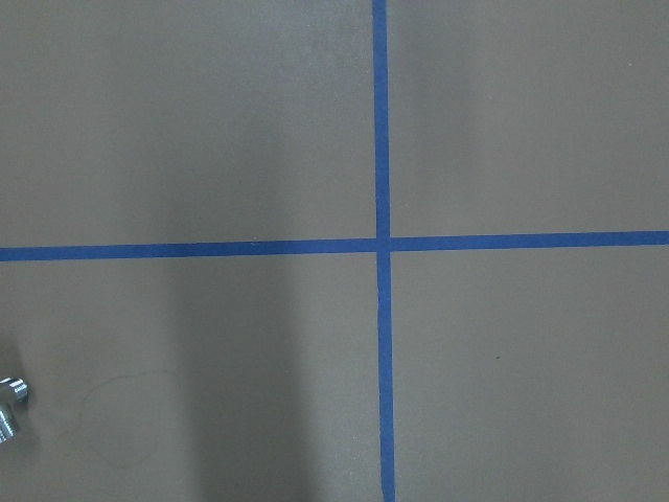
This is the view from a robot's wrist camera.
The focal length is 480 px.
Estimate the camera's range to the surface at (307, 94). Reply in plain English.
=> Estimated at 13.7 in.
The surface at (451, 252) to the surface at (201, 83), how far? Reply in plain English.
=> Somewhere around 8.6 in.
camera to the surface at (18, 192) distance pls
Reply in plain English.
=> The camera is 14.0 in from the surface at (18, 192).
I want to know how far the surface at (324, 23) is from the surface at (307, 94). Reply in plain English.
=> That's roughly 2.0 in.
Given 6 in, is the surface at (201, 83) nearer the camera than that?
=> No
